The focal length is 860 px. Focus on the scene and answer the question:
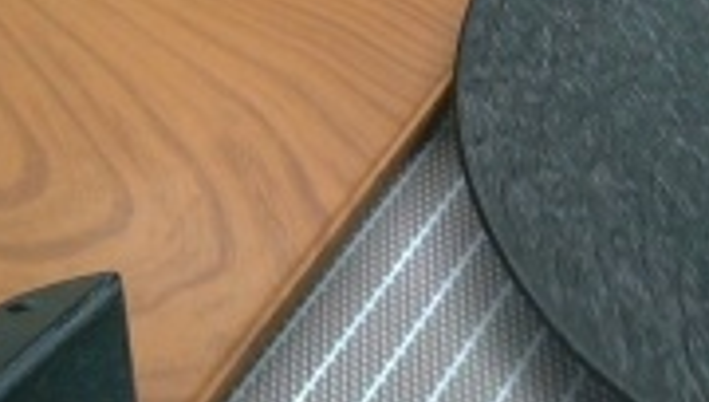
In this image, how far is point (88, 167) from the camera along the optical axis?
0.760 feet

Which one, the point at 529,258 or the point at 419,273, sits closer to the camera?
the point at 529,258

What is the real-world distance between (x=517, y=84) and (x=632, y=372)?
0.250 ft

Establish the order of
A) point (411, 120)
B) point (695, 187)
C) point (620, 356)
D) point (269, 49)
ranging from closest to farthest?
point (620, 356), point (695, 187), point (411, 120), point (269, 49)

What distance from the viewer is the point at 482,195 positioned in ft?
0.608

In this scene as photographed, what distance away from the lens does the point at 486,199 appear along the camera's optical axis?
0.185 meters

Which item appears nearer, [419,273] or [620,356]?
[620,356]

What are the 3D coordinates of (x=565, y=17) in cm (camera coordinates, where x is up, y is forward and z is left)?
(4.6, 21.5, -5.4)

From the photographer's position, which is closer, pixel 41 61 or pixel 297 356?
pixel 297 356

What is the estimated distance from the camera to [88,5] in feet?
0.868

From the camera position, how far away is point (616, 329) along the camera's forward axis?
0.169 metres

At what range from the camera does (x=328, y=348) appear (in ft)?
0.645

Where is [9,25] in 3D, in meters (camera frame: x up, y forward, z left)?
(0.050, 0.264, 0.098)

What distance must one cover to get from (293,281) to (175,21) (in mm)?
99

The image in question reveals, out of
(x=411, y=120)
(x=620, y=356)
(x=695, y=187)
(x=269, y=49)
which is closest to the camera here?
(x=620, y=356)

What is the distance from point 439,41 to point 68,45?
0.345 feet

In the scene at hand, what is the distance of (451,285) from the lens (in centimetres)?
20.0

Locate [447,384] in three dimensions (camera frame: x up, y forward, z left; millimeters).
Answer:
(-41, 187, -21)

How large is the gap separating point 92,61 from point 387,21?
0.273 feet

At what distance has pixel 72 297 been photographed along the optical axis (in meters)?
0.086

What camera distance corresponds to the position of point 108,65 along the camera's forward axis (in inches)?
9.87

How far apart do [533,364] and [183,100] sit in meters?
0.119

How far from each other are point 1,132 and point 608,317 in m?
0.167
